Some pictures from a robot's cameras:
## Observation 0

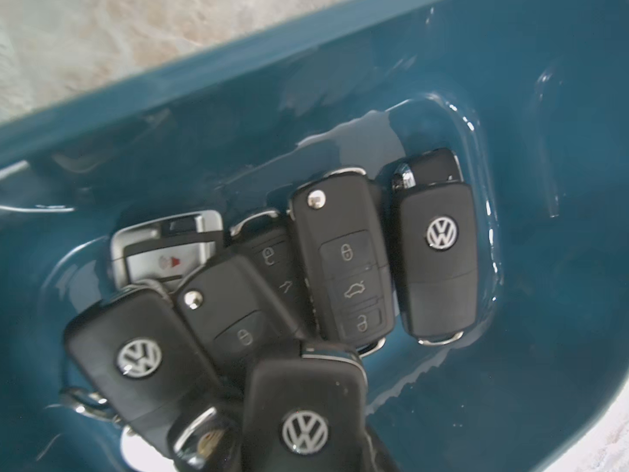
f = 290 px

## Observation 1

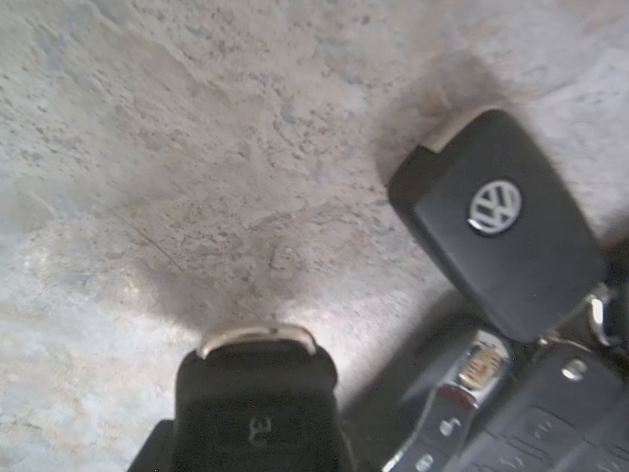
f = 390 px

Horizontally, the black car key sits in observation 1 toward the right.
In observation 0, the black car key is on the right.
